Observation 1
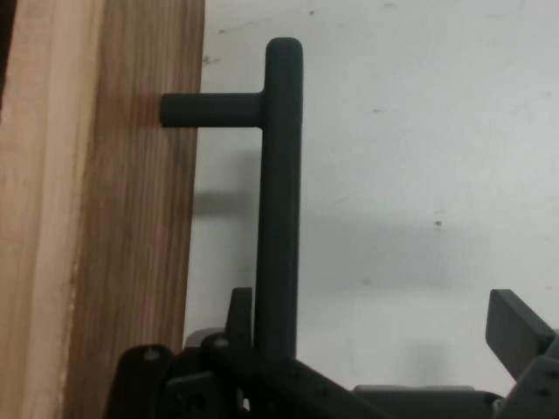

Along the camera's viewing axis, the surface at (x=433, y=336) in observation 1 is 0.24 meters out.
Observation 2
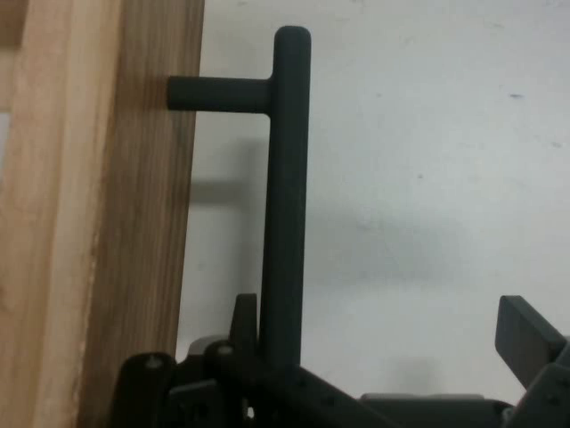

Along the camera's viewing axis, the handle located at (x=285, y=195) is 0.18 meters out.
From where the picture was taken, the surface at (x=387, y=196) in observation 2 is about 0.27 meters away.
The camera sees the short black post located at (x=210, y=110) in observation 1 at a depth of 0.19 meters.
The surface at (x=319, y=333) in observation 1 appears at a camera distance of 0.25 meters.
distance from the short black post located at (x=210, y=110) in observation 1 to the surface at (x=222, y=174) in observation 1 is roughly 0.08 meters
